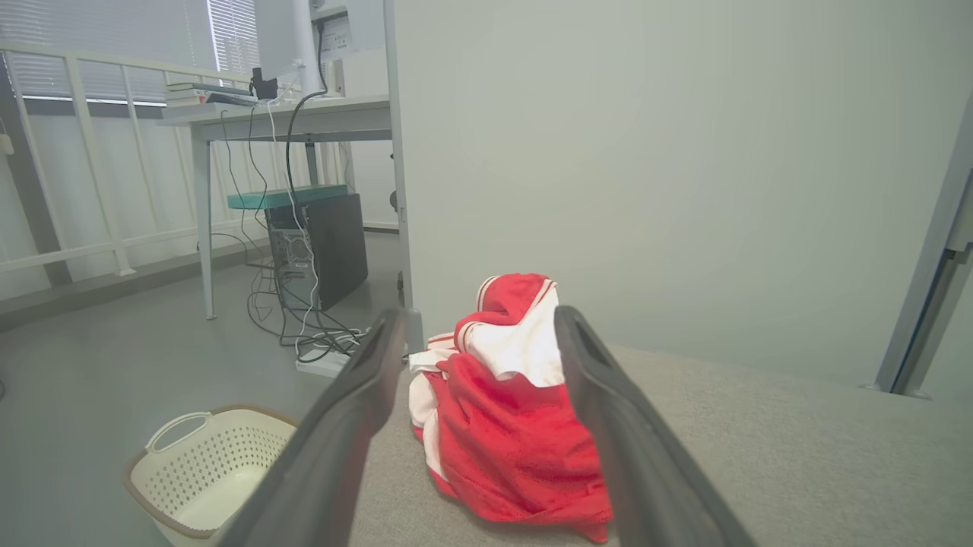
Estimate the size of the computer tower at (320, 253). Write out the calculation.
Physical size ≈ 43.3 cm
Edge pixels: (312, 201), (330, 307)
Size in pixels = √((330 - 312)² + (307 - 201)²) = 108 px
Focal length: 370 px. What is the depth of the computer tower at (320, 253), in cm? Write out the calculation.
Distance = focal length · physical size / size in pixels = 370 · 43.3 / 108 = 148.3 cm
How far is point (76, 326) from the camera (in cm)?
140.0
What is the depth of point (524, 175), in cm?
74.4
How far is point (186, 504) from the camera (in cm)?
61.2
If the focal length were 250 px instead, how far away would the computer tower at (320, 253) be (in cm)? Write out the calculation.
Distance = focal length · physical size / size in pixels = 250 · 43.3 / 108 = 100.2 cm
